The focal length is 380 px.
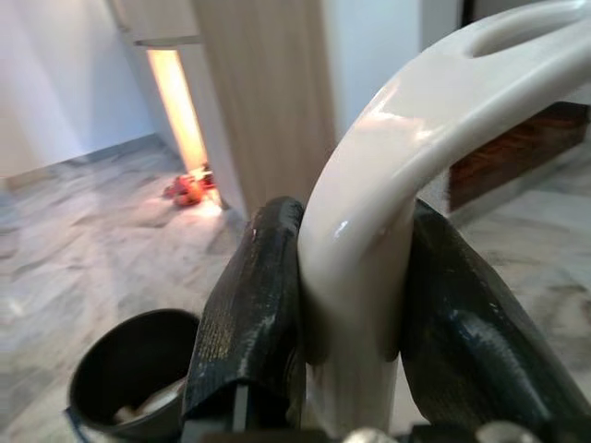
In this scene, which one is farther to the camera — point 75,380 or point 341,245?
point 75,380

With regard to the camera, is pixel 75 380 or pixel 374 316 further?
pixel 75 380

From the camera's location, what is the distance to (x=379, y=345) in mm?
71

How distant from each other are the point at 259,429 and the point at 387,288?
0.038m

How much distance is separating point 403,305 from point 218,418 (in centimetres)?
4.2

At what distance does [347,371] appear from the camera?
74 millimetres

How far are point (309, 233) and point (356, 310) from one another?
0.051 feet

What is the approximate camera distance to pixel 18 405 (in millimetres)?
1031

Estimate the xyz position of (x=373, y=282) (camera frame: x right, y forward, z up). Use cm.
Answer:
(1.3, 6.1, -1.1)

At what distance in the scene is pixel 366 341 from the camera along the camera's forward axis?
0.227ft

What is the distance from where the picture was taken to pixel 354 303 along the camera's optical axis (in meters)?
0.063

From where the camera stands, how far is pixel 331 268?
6.0 cm

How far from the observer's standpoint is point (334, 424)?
3.39 inches

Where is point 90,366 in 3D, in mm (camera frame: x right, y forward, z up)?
(-447, 823, -332)

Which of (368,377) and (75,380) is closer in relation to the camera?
(368,377)

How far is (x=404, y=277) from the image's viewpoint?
0.064 meters

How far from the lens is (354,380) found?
0.076m

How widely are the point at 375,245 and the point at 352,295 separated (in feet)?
0.034

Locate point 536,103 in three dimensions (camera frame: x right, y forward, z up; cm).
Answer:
(4.6, 7.0, 2.1)
